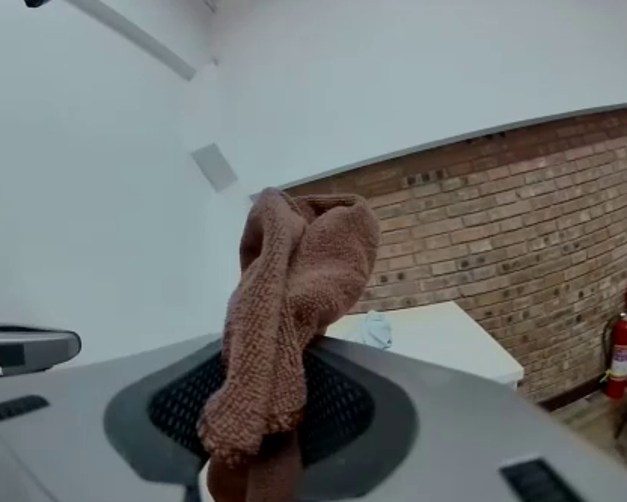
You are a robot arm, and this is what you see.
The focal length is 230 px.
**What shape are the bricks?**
Rectangular.

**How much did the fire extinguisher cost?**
The photo doesn't show what the fire extinguisher cost.

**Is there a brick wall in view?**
Yes, there is.

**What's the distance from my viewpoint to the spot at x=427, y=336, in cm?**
71.6 centimetres

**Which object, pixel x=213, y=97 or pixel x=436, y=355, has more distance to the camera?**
Pixel x=213, y=97

